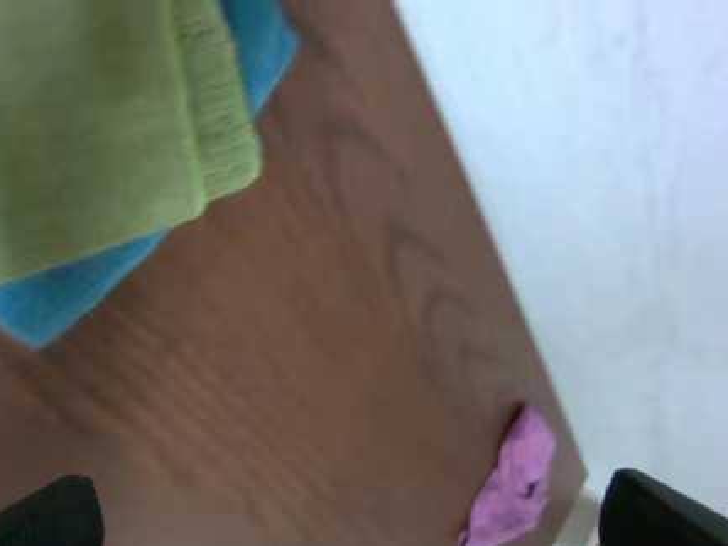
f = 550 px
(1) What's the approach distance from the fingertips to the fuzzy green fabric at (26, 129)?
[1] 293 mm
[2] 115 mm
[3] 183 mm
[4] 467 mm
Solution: 2
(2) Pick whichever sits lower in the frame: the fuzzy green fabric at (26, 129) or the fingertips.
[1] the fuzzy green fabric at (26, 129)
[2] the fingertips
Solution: 2
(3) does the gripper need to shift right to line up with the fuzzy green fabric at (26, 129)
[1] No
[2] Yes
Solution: 1
